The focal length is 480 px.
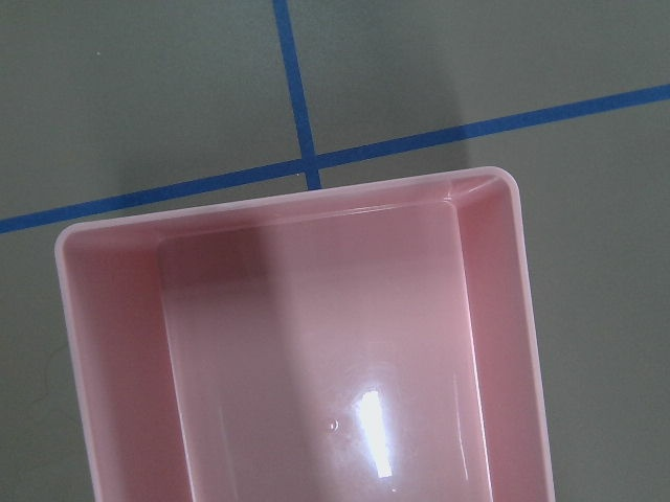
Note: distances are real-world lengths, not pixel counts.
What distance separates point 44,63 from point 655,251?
0.46 m

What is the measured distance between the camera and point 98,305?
284mm

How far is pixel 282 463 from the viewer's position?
0.36 meters

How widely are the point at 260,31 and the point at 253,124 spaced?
6.6cm

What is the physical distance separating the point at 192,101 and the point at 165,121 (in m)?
0.02

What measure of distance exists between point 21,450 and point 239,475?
17.2 centimetres

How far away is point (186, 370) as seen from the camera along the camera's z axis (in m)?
0.36

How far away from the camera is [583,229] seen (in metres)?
0.34

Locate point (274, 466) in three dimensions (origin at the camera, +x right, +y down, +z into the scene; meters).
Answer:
(-0.046, 0.163, 0.362)

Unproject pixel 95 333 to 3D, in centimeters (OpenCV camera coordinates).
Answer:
(-13.8, 4.8, 27.8)

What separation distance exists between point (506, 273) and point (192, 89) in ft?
0.82

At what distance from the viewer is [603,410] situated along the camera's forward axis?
35.0cm

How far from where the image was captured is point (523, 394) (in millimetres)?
268

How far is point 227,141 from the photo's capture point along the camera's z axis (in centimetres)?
35.2

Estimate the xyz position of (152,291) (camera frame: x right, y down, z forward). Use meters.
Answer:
(-0.132, 0.030, 0.347)

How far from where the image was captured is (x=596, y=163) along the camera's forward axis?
341mm

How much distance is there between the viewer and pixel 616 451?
1.153 feet

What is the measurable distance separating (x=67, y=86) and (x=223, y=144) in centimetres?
12.4
